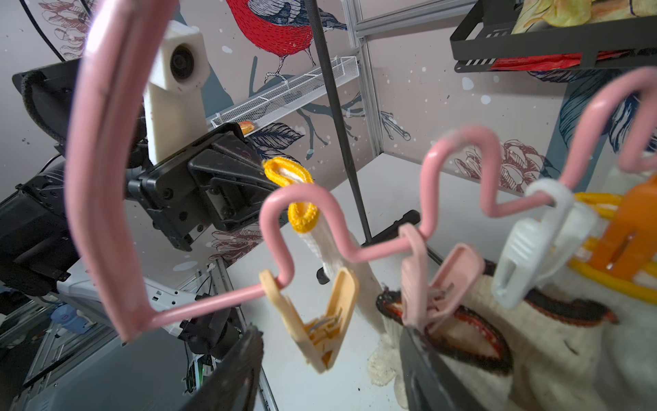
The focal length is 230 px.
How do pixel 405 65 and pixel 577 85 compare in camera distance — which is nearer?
pixel 577 85

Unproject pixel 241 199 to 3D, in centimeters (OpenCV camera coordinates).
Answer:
(-7.5, -0.3, 19.5)

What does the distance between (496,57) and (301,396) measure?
649 mm

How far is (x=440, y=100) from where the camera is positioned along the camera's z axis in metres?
0.694

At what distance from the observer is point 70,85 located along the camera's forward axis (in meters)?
0.172

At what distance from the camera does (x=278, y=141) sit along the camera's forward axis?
764mm

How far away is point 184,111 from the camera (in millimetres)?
169

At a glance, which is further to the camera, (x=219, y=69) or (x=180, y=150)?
(x=219, y=69)

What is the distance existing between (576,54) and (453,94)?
1.152ft

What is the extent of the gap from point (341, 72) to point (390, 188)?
1.241 ft

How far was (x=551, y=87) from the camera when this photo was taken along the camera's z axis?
0.487 meters

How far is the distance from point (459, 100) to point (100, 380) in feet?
3.814

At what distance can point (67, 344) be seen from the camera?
69.9 cm

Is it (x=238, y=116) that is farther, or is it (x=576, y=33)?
(x=238, y=116)

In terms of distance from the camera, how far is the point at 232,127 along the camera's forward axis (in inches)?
8.60

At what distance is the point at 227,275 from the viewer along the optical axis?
0.710 m

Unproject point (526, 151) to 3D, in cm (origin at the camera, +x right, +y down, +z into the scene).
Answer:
(49.6, -12.1, 58.0)

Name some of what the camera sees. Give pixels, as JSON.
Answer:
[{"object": "woolly glove", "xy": [551, 341]}]
